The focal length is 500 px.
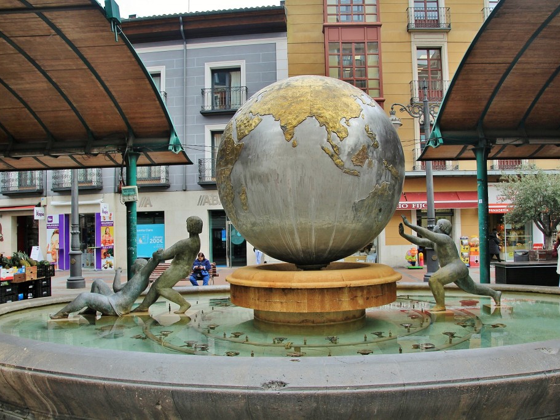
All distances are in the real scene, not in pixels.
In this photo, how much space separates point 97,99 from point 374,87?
1829 cm

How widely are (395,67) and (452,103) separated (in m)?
17.2

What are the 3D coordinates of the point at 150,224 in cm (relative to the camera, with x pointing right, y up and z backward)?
(-688, -78, -2683)

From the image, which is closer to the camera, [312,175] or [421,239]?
[312,175]

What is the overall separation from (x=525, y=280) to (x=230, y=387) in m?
11.0

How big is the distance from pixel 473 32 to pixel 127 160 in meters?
21.6

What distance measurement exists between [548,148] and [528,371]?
1047 centimetres

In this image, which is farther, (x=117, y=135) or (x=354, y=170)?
(x=117, y=135)

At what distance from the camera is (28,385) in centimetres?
355

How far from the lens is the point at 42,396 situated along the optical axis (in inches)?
139

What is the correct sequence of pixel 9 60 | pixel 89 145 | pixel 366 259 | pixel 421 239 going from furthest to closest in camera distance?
pixel 366 259, pixel 89 145, pixel 9 60, pixel 421 239

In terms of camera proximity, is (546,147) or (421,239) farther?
(546,147)

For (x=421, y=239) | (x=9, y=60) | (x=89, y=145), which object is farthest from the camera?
(x=89, y=145)

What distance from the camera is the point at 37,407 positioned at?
365cm

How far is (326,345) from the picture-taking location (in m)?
4.62

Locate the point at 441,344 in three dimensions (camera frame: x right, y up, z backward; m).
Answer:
(1.47, -1.23, -4.57)

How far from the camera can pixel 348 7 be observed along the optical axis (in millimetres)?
26713

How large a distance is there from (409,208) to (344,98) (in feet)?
69.5

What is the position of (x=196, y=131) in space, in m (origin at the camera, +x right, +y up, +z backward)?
(-4.35, 4.07, -26.30)

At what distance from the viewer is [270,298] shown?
520 centimetres

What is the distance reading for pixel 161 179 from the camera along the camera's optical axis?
87.1 ft

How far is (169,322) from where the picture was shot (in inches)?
238

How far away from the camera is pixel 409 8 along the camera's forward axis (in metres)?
26.5
